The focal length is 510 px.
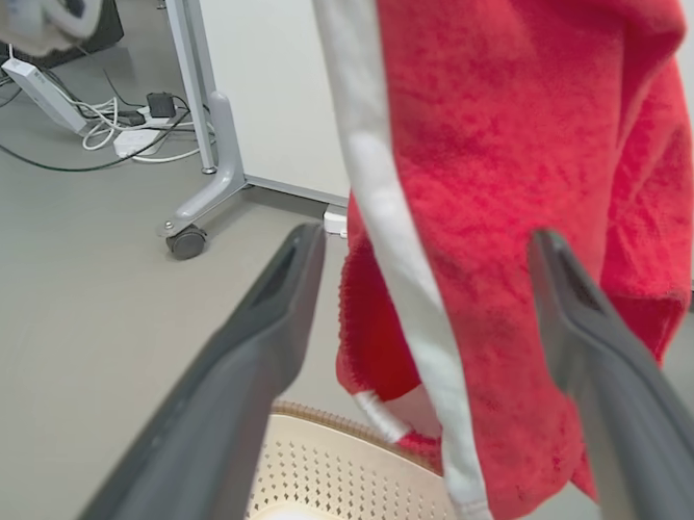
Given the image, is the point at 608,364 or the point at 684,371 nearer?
the point at 608,364

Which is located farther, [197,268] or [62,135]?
[62,135]

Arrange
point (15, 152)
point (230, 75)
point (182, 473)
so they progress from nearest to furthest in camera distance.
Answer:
point (182, 473) < point (230, 75) < point (15, 152)

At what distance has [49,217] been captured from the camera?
1.077 m

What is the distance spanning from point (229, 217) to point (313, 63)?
1.232ft

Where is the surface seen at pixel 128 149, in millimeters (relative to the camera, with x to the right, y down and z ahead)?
(-518, -268, 1284)

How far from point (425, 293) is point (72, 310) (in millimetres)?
870

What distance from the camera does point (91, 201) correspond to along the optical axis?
1.117 metres

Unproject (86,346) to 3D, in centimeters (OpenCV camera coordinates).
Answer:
(-36.9, 12.2, 80.2)

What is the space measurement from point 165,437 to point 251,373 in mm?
13

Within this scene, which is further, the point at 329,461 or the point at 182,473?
the point at 329,461

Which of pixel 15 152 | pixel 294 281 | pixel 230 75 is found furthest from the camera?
pixel 15 152

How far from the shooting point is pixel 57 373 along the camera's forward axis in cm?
76.8

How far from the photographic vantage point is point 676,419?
0.199 ft

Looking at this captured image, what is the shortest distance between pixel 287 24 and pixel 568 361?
2.613 ft

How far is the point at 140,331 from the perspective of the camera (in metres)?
0.817

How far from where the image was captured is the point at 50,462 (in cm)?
66.4

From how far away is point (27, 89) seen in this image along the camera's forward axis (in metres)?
1.210

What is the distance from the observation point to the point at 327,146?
87.2 cm

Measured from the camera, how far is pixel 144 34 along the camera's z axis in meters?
2.132

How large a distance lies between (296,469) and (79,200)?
0.833m

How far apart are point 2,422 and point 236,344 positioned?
0.778 meters

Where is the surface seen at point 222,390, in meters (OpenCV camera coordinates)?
(-0.016, 0.017, 0.073)
